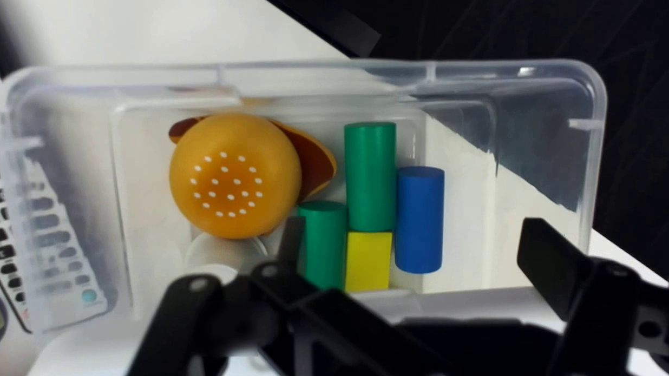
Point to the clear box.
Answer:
[597,125]

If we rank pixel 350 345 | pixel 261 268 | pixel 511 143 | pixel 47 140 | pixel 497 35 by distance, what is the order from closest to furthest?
1. pixel 350 345
2. pixel 261 268
3. pixel 47 140
4. pixel 511 143
5. pixel 497 35

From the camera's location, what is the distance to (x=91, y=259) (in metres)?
0.226

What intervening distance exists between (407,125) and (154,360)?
197 millimetres

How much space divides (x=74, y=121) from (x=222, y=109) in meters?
0.079

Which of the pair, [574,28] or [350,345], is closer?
[350,345]

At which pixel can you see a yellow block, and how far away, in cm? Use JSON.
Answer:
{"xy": [367, 262], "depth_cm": 24.1}

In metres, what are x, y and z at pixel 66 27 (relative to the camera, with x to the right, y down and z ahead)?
(-0.138, -0.083, 0.205)

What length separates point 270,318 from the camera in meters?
0.113

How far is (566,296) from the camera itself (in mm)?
127

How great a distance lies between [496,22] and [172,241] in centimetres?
92.1

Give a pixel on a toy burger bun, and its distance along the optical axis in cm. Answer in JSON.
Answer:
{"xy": [236, 175], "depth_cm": 19.8}

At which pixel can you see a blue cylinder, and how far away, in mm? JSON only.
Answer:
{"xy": [419, 221], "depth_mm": 233}

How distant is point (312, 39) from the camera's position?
228 mm

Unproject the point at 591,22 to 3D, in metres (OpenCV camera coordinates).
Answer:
(0.620, -0.400, 0.952)

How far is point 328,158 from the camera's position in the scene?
0.223 meters

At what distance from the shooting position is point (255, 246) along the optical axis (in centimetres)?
23.0

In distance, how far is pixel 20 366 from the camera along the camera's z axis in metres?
0.246

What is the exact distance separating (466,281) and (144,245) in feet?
0.696

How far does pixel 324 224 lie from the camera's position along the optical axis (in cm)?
22.5

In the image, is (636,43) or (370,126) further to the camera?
(636,43)
